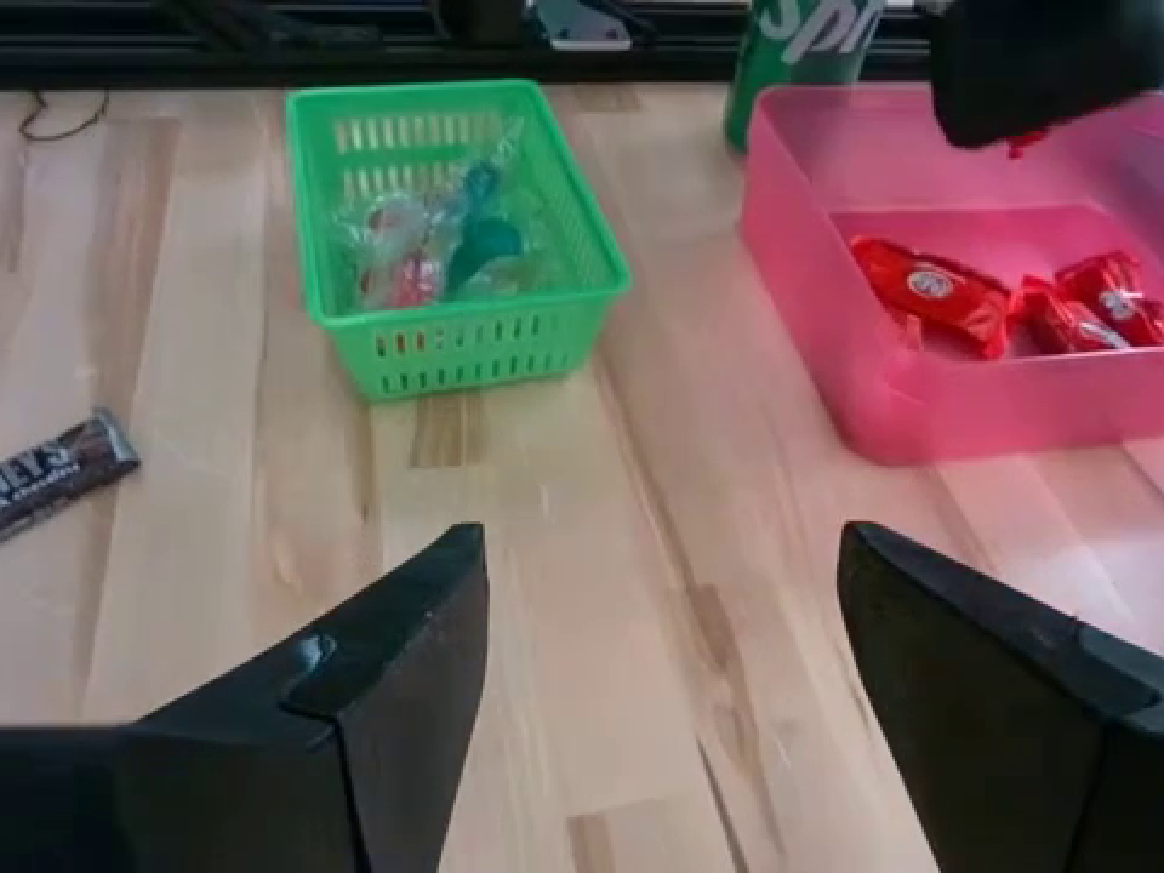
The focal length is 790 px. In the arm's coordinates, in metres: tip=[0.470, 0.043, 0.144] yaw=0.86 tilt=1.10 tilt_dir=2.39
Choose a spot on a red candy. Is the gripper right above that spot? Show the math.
Red candy: pixel (925, 287)
Where the gripper would land: (608, 851)
Gap right in the picture ≈ 0.147 m
Gap up in the picture ≈ 0.239 m
Picture right, in the arm's axes = (cos(yaw), sin(yaw)) = (cos(0.86), sin(0.86)) = (0.652, 0.758)
Picture up, in the arm's axes = (-sin(yaw), cos(yaw)) = (-0.758, 0.652)
Move = gap right × picture right + gap up × picture up = 0.147 × (0.652, 0.758) + 0.239 × (-0.758, 0.652) = (-0.085, 0.267) m
Goal = tip + move = (0.470, 0.043) + (-0.085, 0.267) = (0.385, 0.310) m
Length of the move = √((-0.085)² + 0.267²) = 0.280 m
Lined up (within 0.02 m)? 0.280 ≥ 0.02, so no
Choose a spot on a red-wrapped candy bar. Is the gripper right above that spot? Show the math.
Red-wrapped candy bar: pixel (1070, 331)
Where the gripper would land: (608, 851)
Gap right in the picture ≈ 0.211 m
Gap up in the picture ≈ 0.217 m
Picture right, in the arm's axes = (cos(yaw), sin(yaw)) = (cos(0.86), sin(0.86)) = (0.652, 0.758)
Picture up, in the arm's axes = (-sin(yaw), cos(yaw)) = (-0.758, 0.652)
Move = gap right × picture right + gap up × picture up = 0.211 × (0.652, 0.758) + 0.217 × (-0.758, 0.652) = (-0.027, 0.301) m
Goal = tip + move = (0.470, 0.043) + (-0.027, 0.301) = (0.443, 0.344) m
Length of the move = √((-0.027)² + 0.301²) = 0.302 m
Lined up (within 0.02 m)? 0.302 ≥ 0.02, so no
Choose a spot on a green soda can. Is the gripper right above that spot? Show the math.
Green soda can: pixel (791, 40)
Where the gripper would land: (608, 851)
Gap right in the picture ≈ 0.083 m
Gap up in the picture ≈ 0.343 m
Picture right, in the arm's axes = (cos(yaw), sin(yaw)) = (cos(0.86), sin(0.86)) = (0.652, 0.758)
Picture up, in the arm's axes = (-sin(yaw), cos(yaw)) = (-0.758, 0.652)
Move = gap right × picture right + gap up × picture up = 0.083 × (0.652, 0.758) + 0.343 × (-0.758, 0.652) = (-0.206, 0.287) m
Goal = tip + move = (0.470, 0.043) + (-0.206, 0.287) = (0.264, 0.330) m
Length of the move = √((-0.206)² + 0.287²) = 0.353 m
Lined up (within 0.02 m)? 0.353 ≥ 0.02, so no
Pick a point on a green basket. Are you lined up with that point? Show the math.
Green basket: pixel (381, 141)
Where the gripper would land: (608, 851)
Gap right in the picture ≈ -0.109 m
Gap up in the picture ≈ 0.282 m
Picture right, in the arm's axes = (cos(yaw), sin(yaw)) = (cos(0.86), sin(0.86)) = (0.652, 0.758)
Picture up, in the arm's axes = (-sin(yaw), cos(yaw)) = (-0.758, 0.652)
Move = gap right × picture right + gap up × picture up = -0.109 × (0.652, 0.758) + 0.282 × (-0.758, 0.652) = (-0.285, 0.101) m
Goal = tip + move = (0.470, 0.043) + (-0.285, 0.101) = (0.185, 0.144) m
Length of the move = √((-0.285)² + 0.101²) = 0.302 m
Lined up (within 0.02 m)? 0.302 ≥ 0.02, so no
